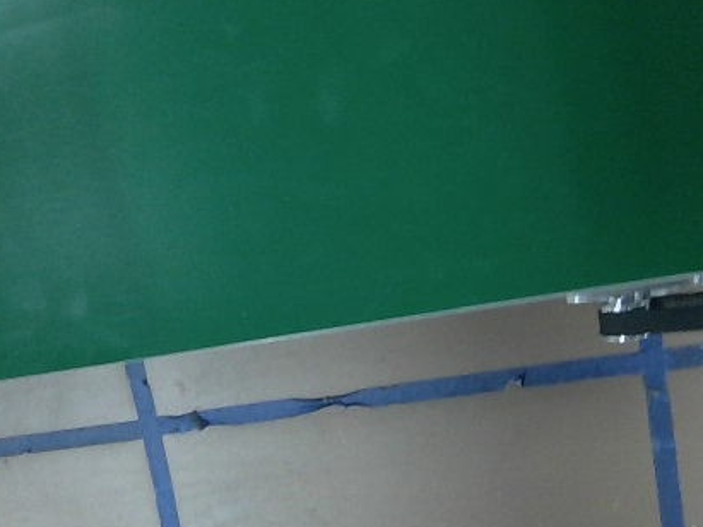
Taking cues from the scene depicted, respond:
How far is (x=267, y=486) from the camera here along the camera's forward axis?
0.377 metres

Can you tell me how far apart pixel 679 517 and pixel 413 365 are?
0.133 metres

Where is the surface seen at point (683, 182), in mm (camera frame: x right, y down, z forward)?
(109, -27, 268)

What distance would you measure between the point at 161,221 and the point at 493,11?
0.139m

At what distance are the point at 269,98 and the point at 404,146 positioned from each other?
0.168 feet

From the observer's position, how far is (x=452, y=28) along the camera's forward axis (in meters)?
0.273

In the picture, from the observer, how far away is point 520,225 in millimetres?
276

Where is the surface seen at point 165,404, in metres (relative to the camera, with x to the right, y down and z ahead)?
(-0.091, 0.069, 0.380)

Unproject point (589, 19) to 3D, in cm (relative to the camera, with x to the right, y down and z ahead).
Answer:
(7.8, -8.0, 26.7)

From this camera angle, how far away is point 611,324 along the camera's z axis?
0.316 metres

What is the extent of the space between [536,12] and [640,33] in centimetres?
3.4

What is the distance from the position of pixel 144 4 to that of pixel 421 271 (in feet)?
0.456

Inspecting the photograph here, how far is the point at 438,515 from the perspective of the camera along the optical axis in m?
0.366

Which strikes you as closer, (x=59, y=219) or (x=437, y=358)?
(x=59, y=219)

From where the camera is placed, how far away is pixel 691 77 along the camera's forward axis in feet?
0.867

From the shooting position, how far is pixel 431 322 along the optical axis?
355mm

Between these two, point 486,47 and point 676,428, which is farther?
point 676,428

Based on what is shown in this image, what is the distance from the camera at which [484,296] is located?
281 mm

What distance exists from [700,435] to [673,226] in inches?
4.76

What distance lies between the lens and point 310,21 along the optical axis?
0.914 ft

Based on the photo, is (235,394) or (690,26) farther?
(235,394)
